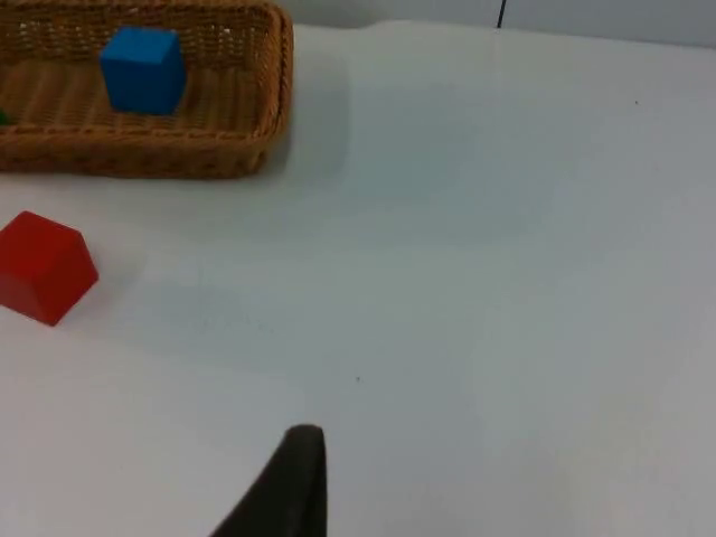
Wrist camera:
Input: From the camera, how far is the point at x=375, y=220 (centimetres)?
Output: 53.9 centimetres
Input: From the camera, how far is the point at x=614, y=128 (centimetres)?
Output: 62.9 centimetres
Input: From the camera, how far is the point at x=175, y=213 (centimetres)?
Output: 53.3 centimetres
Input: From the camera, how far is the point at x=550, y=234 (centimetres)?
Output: 53.8 centimetres
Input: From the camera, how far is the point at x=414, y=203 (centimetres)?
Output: 55.4 centimetres
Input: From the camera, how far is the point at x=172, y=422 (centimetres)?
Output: 42.0 centimetres
